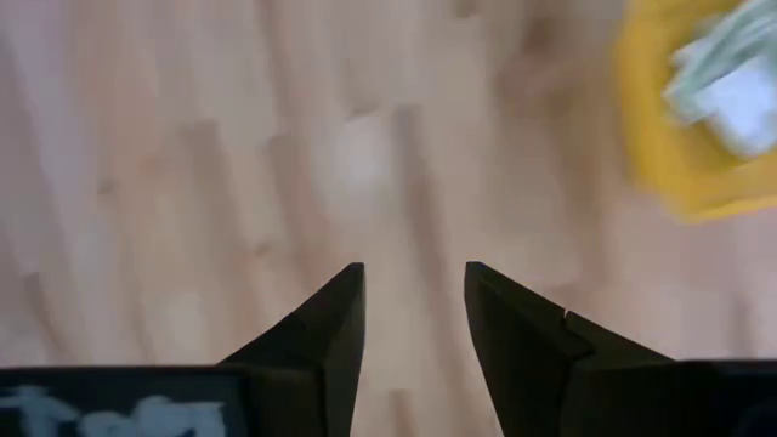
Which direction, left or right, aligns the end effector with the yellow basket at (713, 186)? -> right
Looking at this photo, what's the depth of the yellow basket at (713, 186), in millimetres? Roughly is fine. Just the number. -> 207
